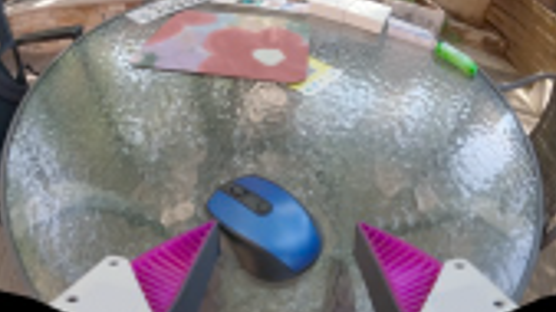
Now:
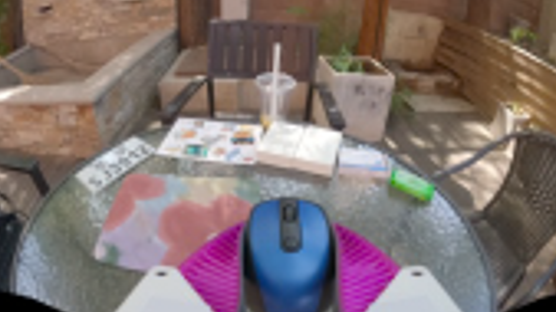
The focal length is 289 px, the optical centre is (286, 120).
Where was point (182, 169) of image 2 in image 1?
[235, 10]
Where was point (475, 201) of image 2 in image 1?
hidden
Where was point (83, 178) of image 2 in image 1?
[132, 16]
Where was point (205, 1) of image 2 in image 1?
out of view
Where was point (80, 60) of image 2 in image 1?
out of view
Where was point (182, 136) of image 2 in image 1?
out of view
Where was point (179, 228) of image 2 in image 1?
[225, 43]
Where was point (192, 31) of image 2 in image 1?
out of view
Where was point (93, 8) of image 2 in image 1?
out of view
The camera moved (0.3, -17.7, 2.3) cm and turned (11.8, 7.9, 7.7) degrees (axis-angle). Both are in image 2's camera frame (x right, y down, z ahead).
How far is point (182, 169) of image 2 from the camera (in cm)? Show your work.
Same point in image 1: (235, 10)
Lens distortion: too large to triangulate
Estimated depth ~ 51.9 cm
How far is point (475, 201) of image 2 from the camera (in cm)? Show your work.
Same point in image 1: hidden, so can't triangulate
Estimated depth ~ 148.6 cm
